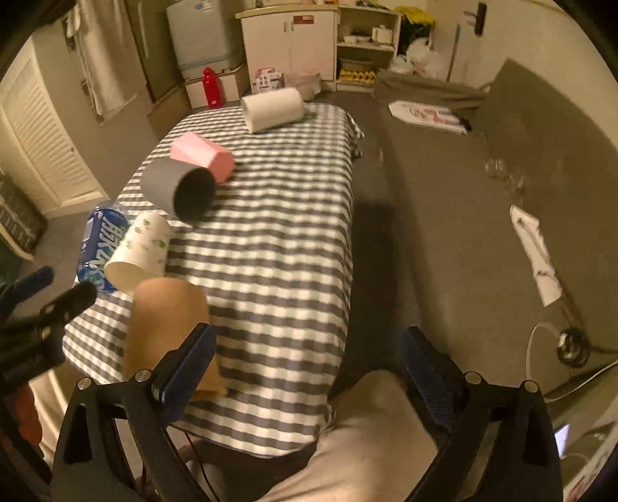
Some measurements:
> Assess if the surface at (x=438, y=313) is at a larger distance from the camera than the surface at (x=361, y=292).
nope
> Range to the surface at (x=258, y=127) (cm)? Digits only.
36.7
> Which of the surface at (x=267, y=323) or the surface at (x=331, y=70) is the shorter distance from the camera?
surface at (x=267, y=323)
> How much greater is the camera distance to the surface at (x=370, y=275) than to the surface at (x=235, y=237) (cm)? Digits only.
58.5
> Tell me the distance between the surface at (x=267, y=323) and the surface at (x=438, y=313). [cm] Digits only.
38.5
